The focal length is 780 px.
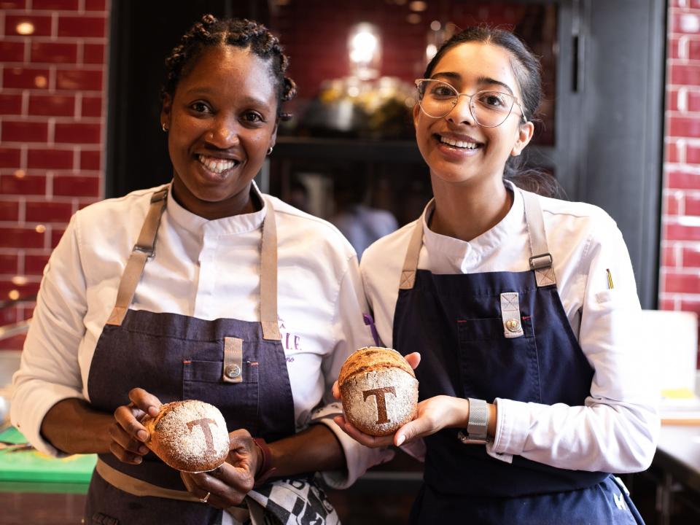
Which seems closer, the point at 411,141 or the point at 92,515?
the point at 92,515

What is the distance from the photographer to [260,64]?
5.42ft

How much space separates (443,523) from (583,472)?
299mm

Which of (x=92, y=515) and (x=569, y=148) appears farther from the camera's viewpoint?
(x=569, y=148)

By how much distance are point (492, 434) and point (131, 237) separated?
858 millimetres

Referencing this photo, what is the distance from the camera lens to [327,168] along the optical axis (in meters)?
3.19

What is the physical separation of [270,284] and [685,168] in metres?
2.09

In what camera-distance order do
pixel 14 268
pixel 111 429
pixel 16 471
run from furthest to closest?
pixel 14 268
pixel 16 471
pixel 111 429

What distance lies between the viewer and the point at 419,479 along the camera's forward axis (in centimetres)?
304

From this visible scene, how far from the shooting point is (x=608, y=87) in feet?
10.0

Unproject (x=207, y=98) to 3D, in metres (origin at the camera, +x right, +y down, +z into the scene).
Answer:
(-0.29, -0.34, 1.61)

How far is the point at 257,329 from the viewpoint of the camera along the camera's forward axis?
1.61m

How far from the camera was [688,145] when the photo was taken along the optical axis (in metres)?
3.07

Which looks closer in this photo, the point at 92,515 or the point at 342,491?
the point at 92,515

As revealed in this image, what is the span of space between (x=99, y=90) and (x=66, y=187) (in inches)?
15.6

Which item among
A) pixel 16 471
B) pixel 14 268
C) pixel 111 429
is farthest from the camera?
pixel 14 268

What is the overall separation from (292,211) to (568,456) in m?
0.79

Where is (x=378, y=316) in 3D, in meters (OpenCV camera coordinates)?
(0.06, 0.12, 1.74)

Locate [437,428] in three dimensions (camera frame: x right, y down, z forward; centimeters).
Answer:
(16, 31, 144)

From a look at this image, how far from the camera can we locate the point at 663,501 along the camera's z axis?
7.50ft

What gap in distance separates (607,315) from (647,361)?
0.17 m

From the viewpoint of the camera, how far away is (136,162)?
297cm

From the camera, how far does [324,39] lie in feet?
10.9
